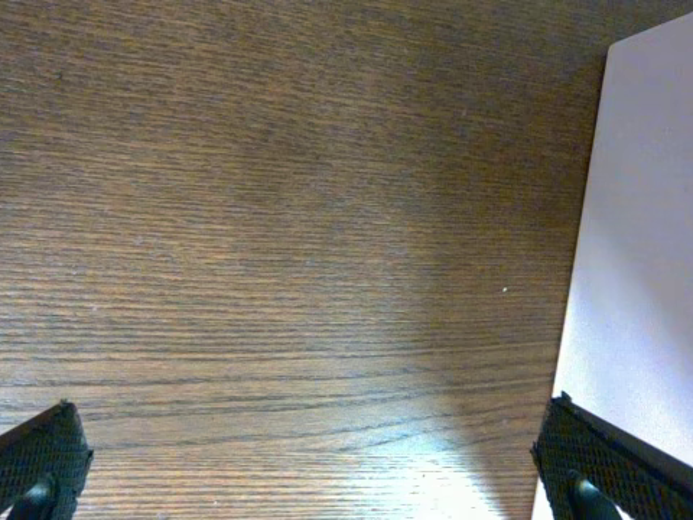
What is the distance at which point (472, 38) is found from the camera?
6.10 inches

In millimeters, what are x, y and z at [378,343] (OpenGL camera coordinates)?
(11, -28, -160)

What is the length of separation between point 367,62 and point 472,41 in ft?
0.120

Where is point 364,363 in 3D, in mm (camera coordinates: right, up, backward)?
(6, -35, -159)

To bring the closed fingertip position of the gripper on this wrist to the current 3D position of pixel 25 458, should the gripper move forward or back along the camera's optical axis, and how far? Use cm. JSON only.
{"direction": "back", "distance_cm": 2.2}

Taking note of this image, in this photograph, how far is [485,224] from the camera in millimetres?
164

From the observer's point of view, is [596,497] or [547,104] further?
[547,104]

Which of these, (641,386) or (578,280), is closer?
(641,386)

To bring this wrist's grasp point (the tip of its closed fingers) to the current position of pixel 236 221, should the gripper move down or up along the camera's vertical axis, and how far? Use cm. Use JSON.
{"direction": "up", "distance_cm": 4.6}

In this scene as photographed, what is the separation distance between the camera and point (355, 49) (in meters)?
0.146

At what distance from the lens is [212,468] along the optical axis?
151mm

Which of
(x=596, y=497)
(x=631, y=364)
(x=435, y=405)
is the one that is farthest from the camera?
(x=435, y=405)

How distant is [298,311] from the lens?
0.498 feet

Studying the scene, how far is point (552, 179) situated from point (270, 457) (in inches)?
5.36

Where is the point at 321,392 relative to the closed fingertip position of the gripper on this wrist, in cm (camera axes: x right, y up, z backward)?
(-0.2, -1.0, -6.2)

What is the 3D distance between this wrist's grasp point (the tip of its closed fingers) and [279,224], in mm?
70

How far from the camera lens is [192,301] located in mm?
143

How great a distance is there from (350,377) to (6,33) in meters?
0.144

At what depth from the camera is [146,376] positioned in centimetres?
14.2

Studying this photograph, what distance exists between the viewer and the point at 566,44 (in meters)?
0.163

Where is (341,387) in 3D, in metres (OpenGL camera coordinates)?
(-0.002, -0.043, -0.159)

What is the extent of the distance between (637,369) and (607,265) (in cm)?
3.4

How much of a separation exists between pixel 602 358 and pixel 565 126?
0.079 meters

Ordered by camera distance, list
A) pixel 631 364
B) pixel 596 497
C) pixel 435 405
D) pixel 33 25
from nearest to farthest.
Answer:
pixel 596 497 → pixel 33 25 → pixel 631 364 → pixel 435 405

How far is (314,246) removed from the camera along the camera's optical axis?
150 mm

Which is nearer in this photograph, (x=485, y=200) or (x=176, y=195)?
(x=176, y=195)

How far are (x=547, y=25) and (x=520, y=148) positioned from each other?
0.042 metres
